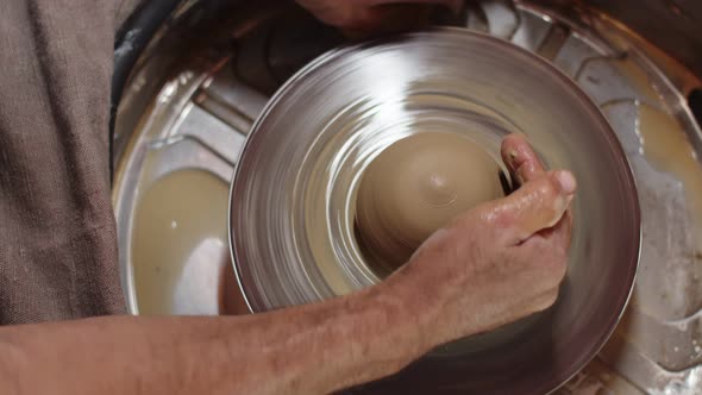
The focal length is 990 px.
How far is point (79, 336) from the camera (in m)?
0.626
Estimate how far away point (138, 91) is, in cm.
96.1
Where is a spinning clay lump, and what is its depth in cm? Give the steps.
Location: (419, 193)
Opposite edges: (358, 242), (480, 146)
Apparent size = √((480 - 358)² + (242 - 146)²) = 155 px
Real size ≈ 11.5 cm
Distance = focal length · real size / apparent size = 990 · 11.5 / 155 = 73.5 cm
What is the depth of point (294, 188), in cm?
82.2
